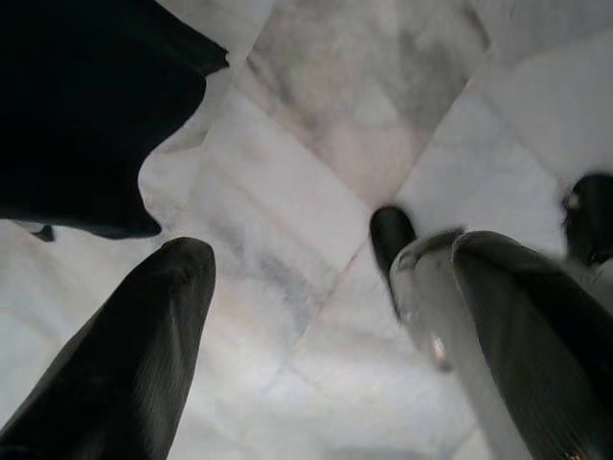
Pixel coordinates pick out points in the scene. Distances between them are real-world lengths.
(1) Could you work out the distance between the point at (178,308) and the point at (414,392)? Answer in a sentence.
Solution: They're about 0.640 m apart.
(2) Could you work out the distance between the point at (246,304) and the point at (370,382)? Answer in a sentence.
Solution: They're about 0.240 m apart.
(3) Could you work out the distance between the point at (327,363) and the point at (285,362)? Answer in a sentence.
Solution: They're about 0.069 m apart.
